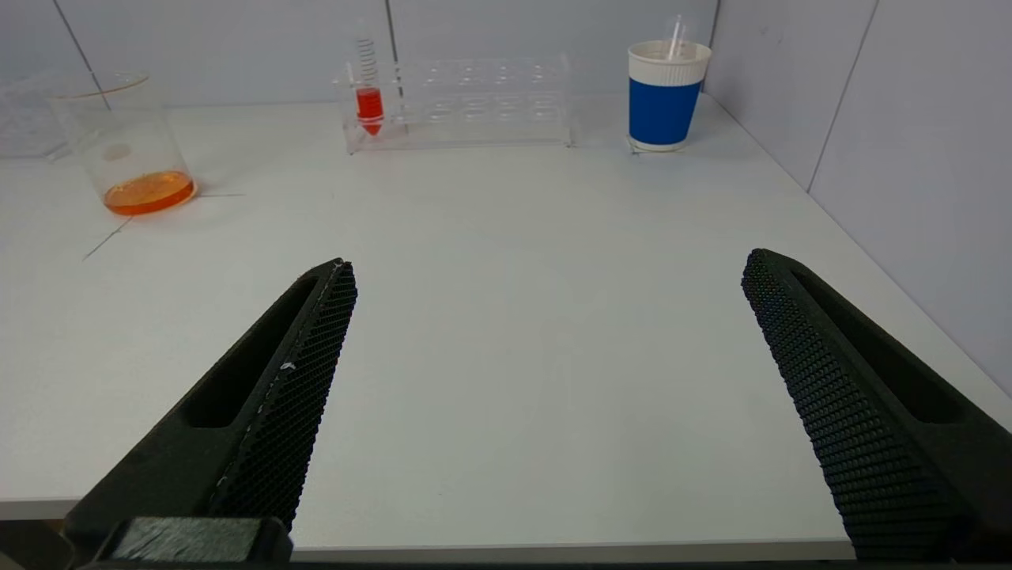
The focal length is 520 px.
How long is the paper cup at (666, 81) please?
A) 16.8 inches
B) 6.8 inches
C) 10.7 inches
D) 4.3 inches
D) 4.3 inches
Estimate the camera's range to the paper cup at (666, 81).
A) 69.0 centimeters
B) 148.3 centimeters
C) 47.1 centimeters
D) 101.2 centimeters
C) 47.1 centimeters
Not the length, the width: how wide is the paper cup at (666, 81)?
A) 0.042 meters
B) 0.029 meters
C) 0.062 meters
C) 0.062 meters
